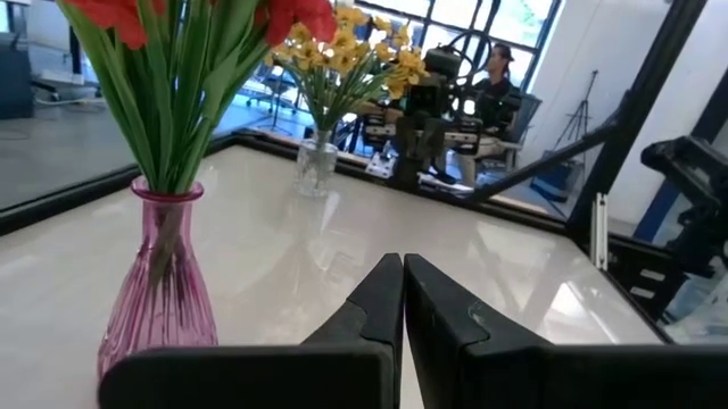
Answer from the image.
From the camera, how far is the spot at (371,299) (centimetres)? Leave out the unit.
7.6
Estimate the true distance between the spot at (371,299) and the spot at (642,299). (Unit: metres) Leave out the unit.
0.894
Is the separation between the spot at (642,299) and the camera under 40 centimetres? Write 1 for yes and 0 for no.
0
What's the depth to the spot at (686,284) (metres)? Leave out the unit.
0.729
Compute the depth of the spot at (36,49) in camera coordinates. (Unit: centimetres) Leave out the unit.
341.4
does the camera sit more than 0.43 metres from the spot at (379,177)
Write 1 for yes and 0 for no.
1
